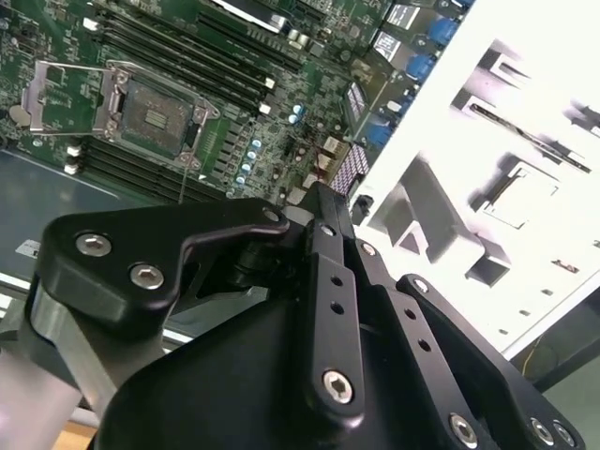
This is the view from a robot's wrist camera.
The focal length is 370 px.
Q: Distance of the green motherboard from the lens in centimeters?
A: approximately 32.8 centimetres
